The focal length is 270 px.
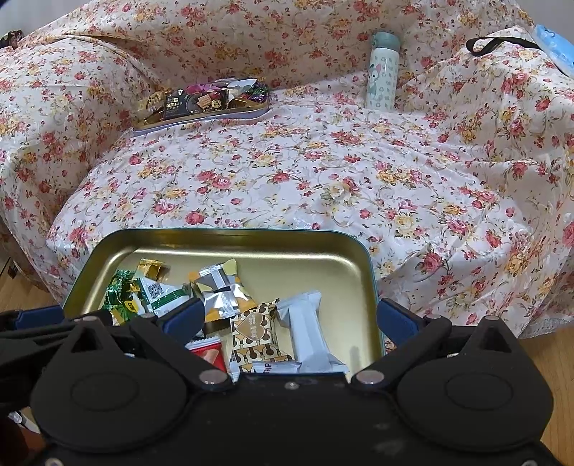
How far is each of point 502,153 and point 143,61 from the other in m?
0.792

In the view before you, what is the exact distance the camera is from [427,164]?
1.198 feet

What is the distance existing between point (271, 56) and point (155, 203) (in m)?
0.453

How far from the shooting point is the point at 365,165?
370 mm

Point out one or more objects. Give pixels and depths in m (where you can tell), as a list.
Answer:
- brown heart-patterned packet (255, 335): 0.200 m
- red packet (210, 353): 0.200 m
- silver-and-yellow wrapper (222, 290): 0.229 m
- black strap (512, 41)
- white bar wrapper (310, 332): 0.199 m

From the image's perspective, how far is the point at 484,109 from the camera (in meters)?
0.315

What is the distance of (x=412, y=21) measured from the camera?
397mm

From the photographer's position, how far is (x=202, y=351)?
20.3 centimetres

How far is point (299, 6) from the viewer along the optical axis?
0.408 m

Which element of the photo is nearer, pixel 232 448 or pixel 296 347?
pixel 232 448

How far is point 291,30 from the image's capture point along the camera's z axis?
463mm

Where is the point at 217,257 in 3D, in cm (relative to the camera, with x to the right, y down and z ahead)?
(-8.4, 2.4, 28.5)

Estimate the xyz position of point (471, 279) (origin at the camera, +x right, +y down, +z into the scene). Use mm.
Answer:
(214, 53, 267)

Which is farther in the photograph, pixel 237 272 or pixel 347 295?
pixel 237 272

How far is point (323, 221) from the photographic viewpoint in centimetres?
28.8

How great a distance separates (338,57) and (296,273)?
0.545 m

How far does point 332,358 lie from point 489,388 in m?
0.157

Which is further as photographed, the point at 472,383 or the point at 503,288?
the point at 503,288
